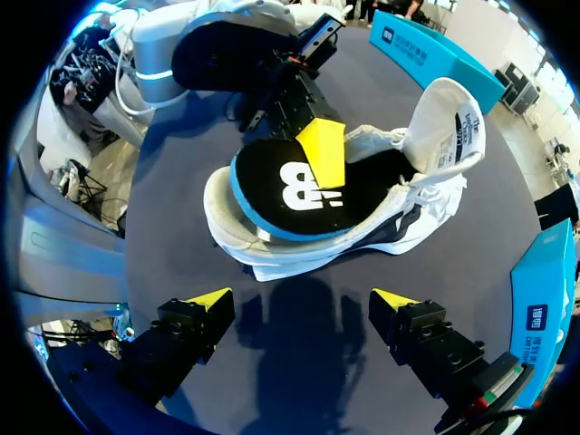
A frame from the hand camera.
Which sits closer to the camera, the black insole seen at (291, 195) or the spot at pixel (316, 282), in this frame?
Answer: Looks like the black insole seen at (291, 195).
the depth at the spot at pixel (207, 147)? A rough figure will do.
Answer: Maybe 10 inches.
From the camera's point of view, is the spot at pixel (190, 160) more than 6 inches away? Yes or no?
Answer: yes
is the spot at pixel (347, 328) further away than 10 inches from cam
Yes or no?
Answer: no
